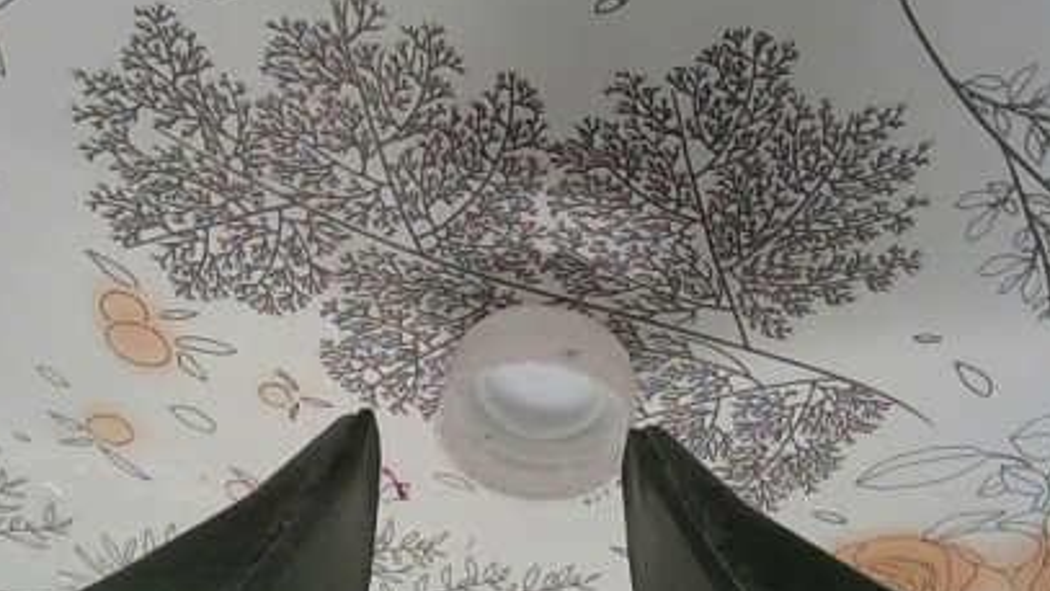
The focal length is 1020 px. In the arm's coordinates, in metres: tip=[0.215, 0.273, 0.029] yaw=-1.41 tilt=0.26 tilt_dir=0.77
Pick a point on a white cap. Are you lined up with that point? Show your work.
White cap: pixel (535, 398)
Where the gripper would land: (511, 388)
Error right in the picture ≈ 0.004 m
Error up in the picture ≈ -0.002 m
Picture right, in the arm's axes = (cos(yaw), sin(yaw)) = (cos(-1.41), sin(-1.41)) = (0.160, -0.987)
Picture up, in the arm's axes = (-sin(yaw), cos(yaw)) = (0.987, 0.160)
Move = error right · picture right + error up · picture up = 0.004 · (0.160, -0.987) + (-0.002) · (0.987, 0.160) = (-0.001, -0.004) m
Target = tip + move = (0.215, 0.273) + (-0.001, -0.004) = (0.214, 0.269) m
Length of the move = √((-0.001)² + (-0.004)²) = 0.004 m
Lined up (within 0.02 m)? 0.004 < 0.02, so yes
